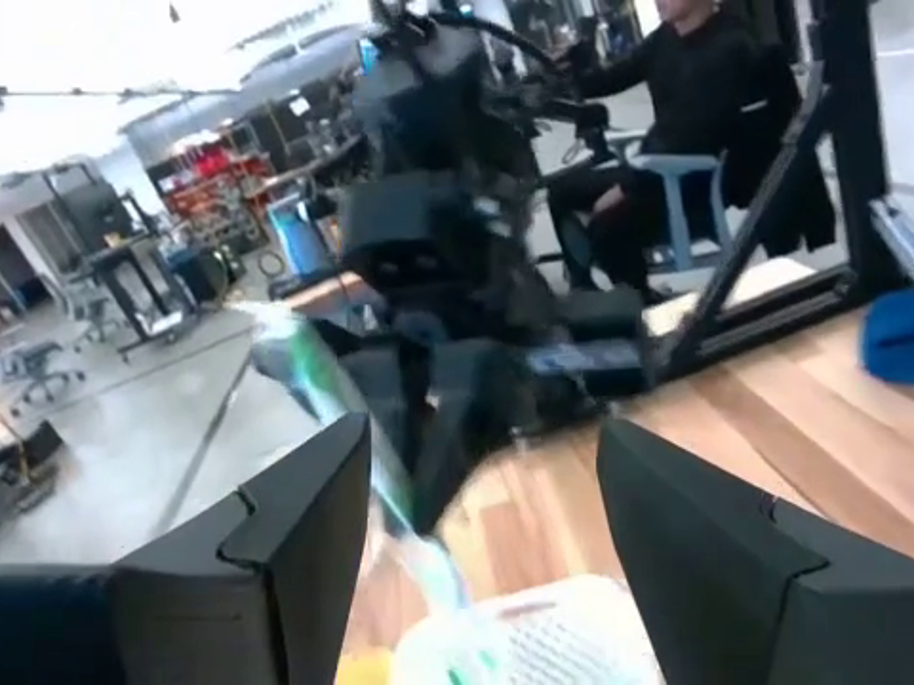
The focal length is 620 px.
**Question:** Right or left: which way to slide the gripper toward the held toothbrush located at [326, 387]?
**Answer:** left

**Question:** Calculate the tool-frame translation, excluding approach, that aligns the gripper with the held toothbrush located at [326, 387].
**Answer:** 4.3 centimeters left, 2.0 centimeters down

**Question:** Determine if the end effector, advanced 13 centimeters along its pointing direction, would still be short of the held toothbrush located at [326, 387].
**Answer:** no

